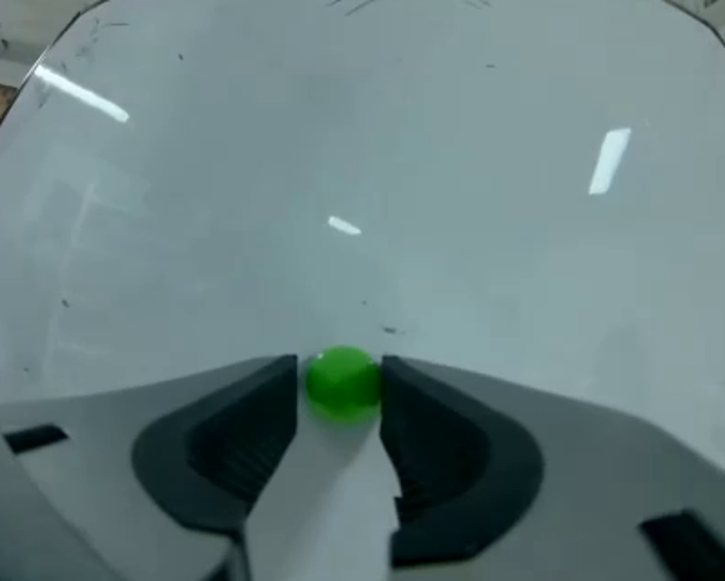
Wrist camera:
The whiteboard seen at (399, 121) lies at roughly 0.128 m from the camera.
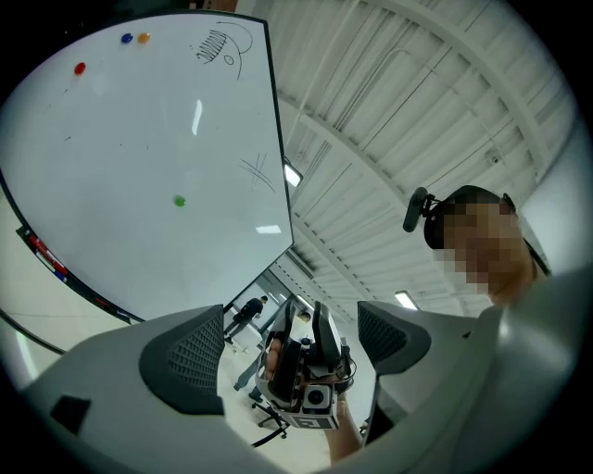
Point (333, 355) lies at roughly 0.132 m from the camera.
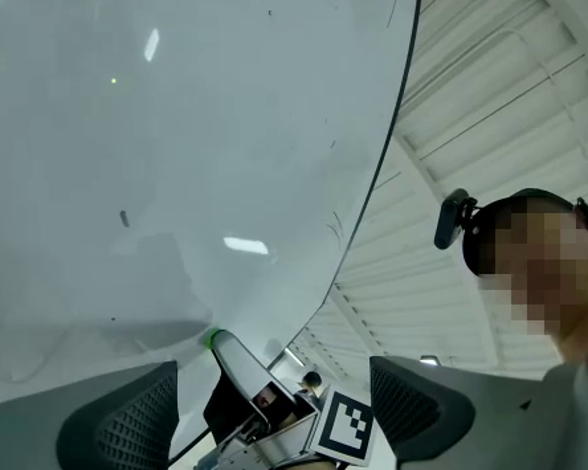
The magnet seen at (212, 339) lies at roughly 0.185 m from the camera.
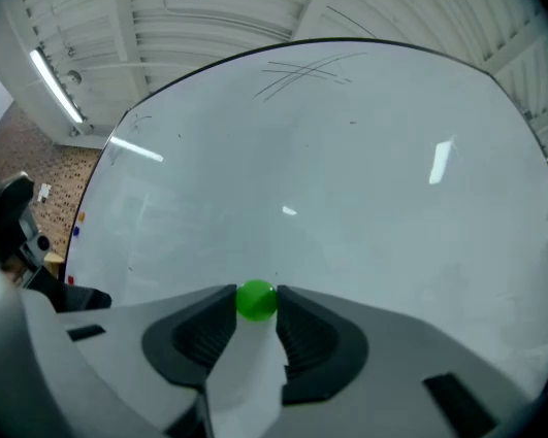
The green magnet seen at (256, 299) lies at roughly 0.104 m from the camera.
